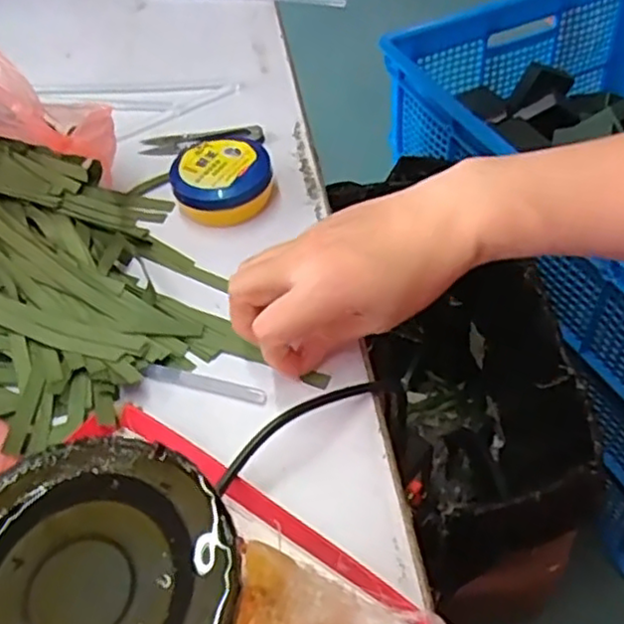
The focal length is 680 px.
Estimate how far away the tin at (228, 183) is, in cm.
49.7
